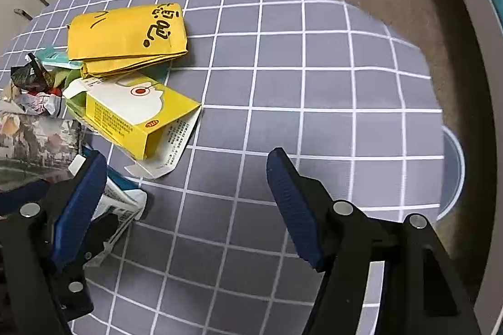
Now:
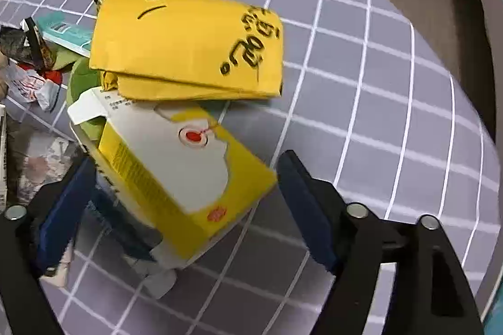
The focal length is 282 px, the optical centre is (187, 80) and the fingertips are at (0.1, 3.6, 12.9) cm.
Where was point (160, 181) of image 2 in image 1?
[118, 114]
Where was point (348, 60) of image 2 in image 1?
[249, 19]
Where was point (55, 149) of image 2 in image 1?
[65, 127]
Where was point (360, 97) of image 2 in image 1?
[260, 41]
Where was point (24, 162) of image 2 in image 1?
[44, 141]
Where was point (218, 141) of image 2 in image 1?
[157, 91]
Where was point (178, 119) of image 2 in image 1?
[131, 84]
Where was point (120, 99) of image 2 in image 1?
[93, 81]
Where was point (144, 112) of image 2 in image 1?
[109, 85]
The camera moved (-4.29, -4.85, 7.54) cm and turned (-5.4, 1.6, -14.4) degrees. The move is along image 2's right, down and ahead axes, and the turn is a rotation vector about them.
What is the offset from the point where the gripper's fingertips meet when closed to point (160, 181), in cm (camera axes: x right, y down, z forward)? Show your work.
In image 1: (118, 114)
Lens distortion: small
With the camera's turn undone = (118, 114) rotated by (5.4, -1.6, 14.4) degrees = (107, 68)
Shift in y = 68 − 181 = -113 px
Pixels from centre = 68 − 80 = -12 px
Depth = (focal length × move down − pixels from centre × move ahead) ÷ shift = (282 × (-4.85) − (-12) × 7.54) ÷ (-113) = (-1367.7 − (-90.48)) ÷ (-113) = -1277.22 ÷ (-113) = 11.3 cm
Right of the camera ≈ -1.1 cm
Down from the camera ≈ 4.3 cm
From the fingertips = (right, down, depth) − fingertips = (-1.1, 4.3, 11.3) − (0.1, 3.6, 12.9) = (-1.2, 0.7, -1.6) cm
Would closing now pinch that exact spot? yes
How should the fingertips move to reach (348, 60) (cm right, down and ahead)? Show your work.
In image 1: (249, 19)
Lens distortion: too large to triangulate
Depth by eye ≈ 16.1 cm
Right of the camera ≈ 10.4 cm
Down from the camera ≈ -1.3 cm
From the fingertips = (right, down, depth) − fingertips = (10.4, -1.3, 16.1) − (0.1, 3.6, 12.9) = (10.3, -4.9, 3.2) cm
Would closing now pinch that exact spot? no
